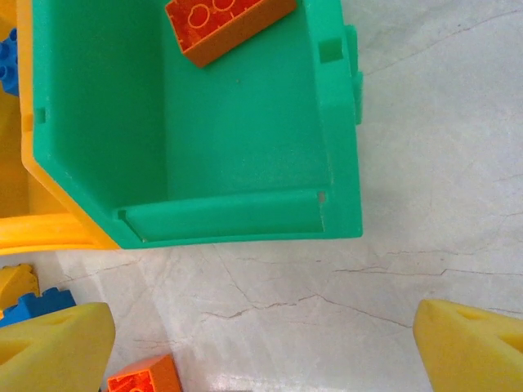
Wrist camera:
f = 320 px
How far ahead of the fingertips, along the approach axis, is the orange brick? 0.126 m
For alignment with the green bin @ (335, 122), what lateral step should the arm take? 0.021 m right
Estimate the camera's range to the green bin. 0.094 m
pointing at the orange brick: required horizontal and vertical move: 0.019 m left / 0.082 m up
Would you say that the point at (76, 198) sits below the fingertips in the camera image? no
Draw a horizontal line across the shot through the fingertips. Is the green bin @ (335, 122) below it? no
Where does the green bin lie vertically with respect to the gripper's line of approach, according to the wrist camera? 0.050 m up
